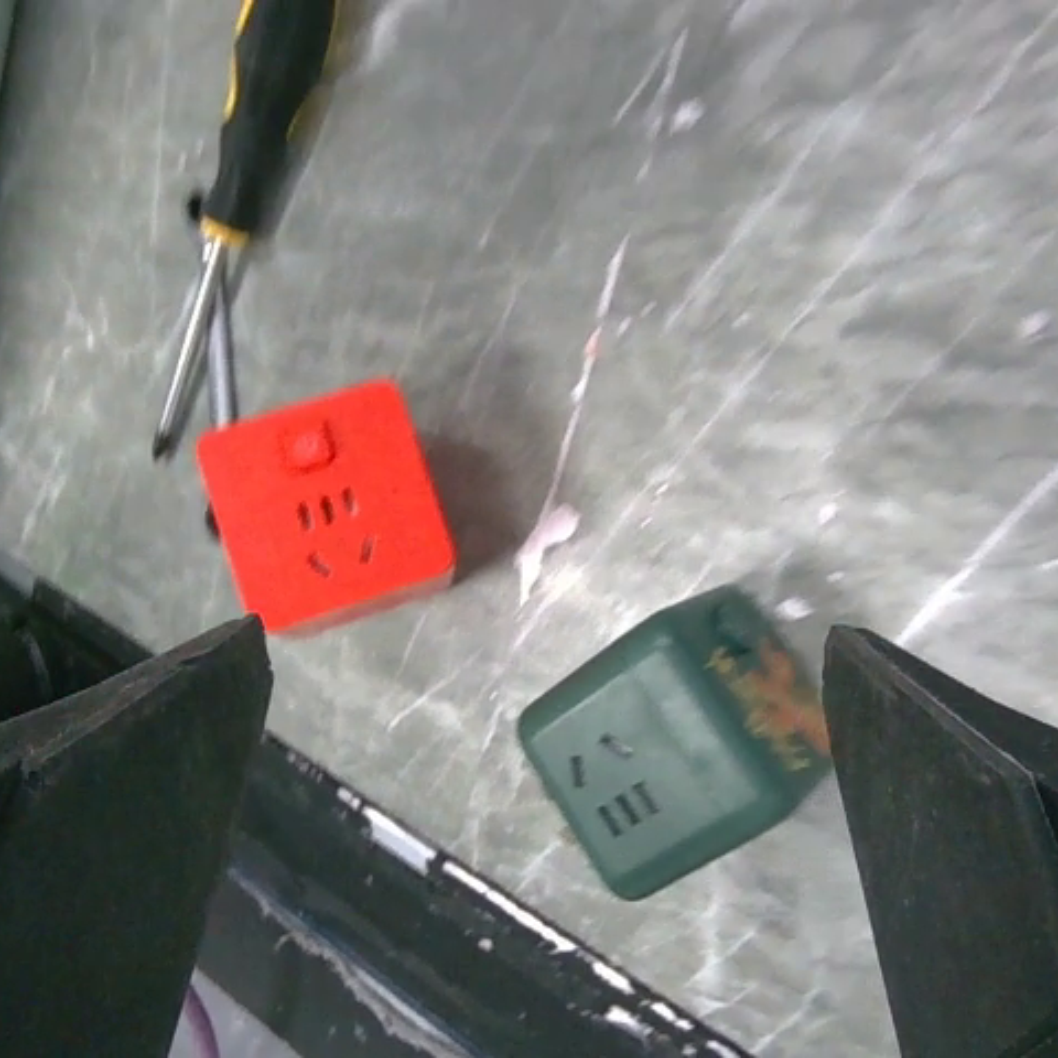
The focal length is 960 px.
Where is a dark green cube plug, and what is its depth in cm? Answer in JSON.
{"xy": [673, 739], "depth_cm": 22.6}
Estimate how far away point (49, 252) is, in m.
0.424
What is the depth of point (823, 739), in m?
0.248
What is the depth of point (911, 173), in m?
0.242
